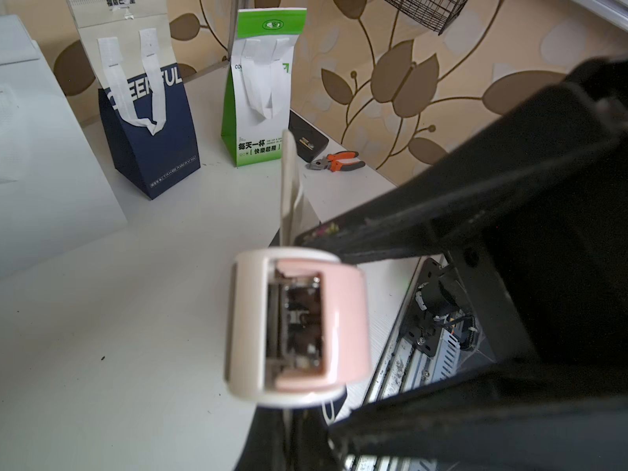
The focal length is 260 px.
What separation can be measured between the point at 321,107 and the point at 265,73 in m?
0.326

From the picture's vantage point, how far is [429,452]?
7.6cm

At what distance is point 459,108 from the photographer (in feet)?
2.019

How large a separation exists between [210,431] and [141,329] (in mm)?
160

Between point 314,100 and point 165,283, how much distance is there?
2.034 feet

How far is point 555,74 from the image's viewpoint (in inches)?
20.37

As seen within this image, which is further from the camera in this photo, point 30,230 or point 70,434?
point 30,230

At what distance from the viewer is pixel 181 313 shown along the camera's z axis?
1.258 feet

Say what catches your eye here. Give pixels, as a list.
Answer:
- pink stapler (298, 330)

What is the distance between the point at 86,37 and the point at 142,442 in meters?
0.455

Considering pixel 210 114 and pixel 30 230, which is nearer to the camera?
pixel 30 230

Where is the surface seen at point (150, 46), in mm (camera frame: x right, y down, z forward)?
(-227, -244, 340)

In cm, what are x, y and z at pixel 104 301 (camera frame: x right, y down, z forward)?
(-30.6, 9.1, 35.4)

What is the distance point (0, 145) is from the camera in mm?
265

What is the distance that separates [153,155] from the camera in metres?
0.407

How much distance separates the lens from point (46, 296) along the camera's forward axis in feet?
1.086

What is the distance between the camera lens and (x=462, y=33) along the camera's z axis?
1.774 feet
